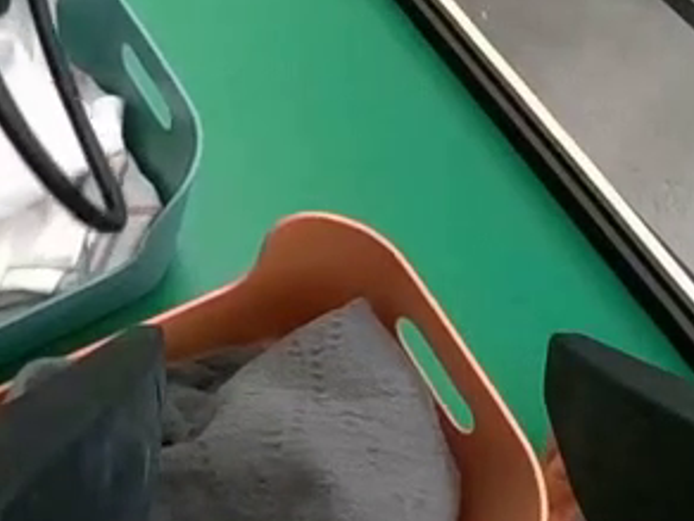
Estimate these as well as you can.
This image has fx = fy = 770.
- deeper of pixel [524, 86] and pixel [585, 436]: pixel [524, 86]
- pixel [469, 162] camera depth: 0.548 m
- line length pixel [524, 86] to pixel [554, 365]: 0.503 m
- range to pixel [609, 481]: 0.092 m
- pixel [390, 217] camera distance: 0.516 m
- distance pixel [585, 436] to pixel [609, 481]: 0.007 m
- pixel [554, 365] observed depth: 0.108 m
